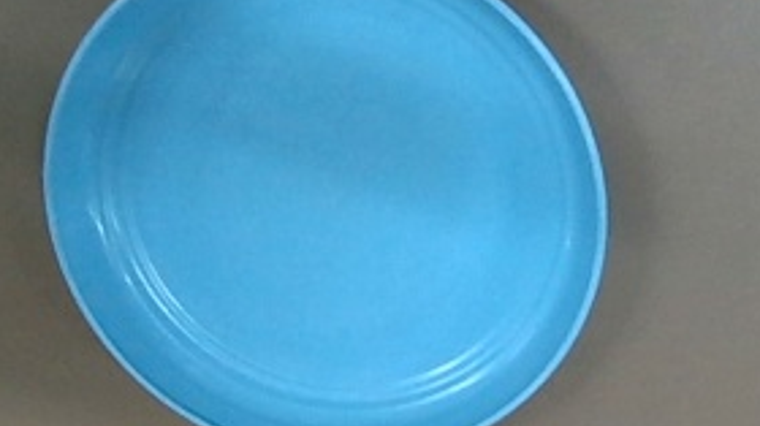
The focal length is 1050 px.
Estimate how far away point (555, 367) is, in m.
0.377
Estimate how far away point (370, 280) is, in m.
0.393
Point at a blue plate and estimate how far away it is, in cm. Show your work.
Pixel: (324, 183)
Edges: (72, 68), (582, 323)
Apparent size = sqrt((582 - 72)^2 + (323 - 68)^2) = 570 px
True size ≈ 19.5 cm
Distance from the camera = focal length * true size / apparent size = 1050 * 19.5 / 570 = 35.9 cm
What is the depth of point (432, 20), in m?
0.353
